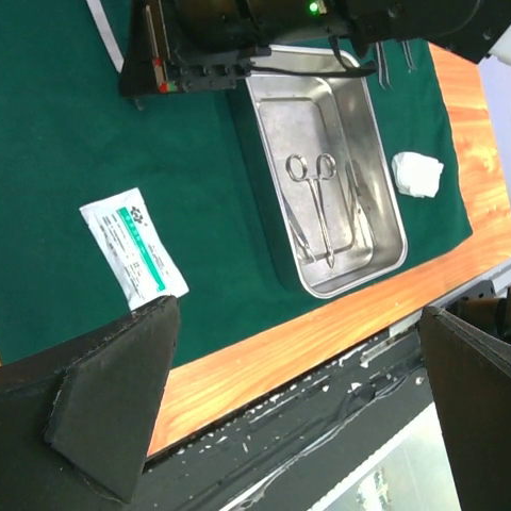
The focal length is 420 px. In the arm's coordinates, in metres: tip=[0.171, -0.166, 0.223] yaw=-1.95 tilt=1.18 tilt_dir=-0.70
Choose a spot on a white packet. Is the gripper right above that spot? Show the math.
White packet: pixel (134, 247)
Where the gripper would land: (129, 323)
Gap right in the image ~ -0.003 m
Gap up in the image ~ 0.058 m
Image right, in the arm's axes = (cos(yaw), sin(yaw)) = (cos(-1.95), sin(-1.95)) = (-0.370, -0.929)
Image up, in the arm's axes = (-sin(yaw), cos(yaw)) = (0.929, -0.370)
Move = gap right * image right + gap up * image up = -0.003 * (-0.370, -0.929) + 0.058 * (0.929, -0.370) = (0.055, -0.019) m
Target = tip + move = (0.171, -0.166) + (0.055, -0.019) = (0.226, -0.185) m
Length of the move = sqrt(0.055**2 + (-0.019)**2) = 0.058 m
Lined up (within 0.02 m)? 0.058 >= 0.02, so no
